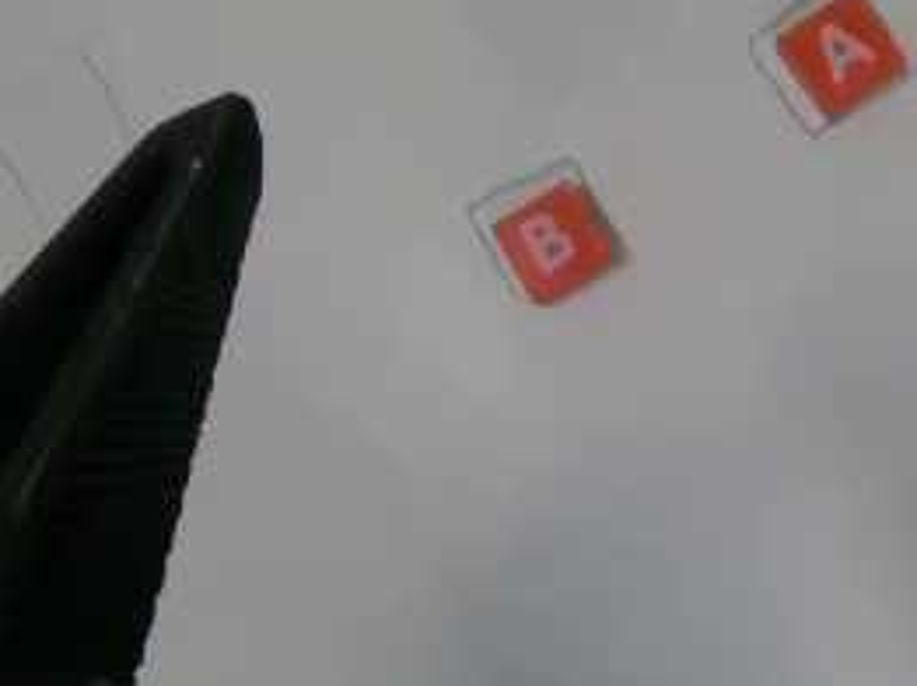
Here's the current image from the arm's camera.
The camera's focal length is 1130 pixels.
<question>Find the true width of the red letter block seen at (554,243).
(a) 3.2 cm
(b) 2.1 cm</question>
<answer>a</answer>
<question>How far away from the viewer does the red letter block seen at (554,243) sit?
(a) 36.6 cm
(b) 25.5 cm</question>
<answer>a</answer>
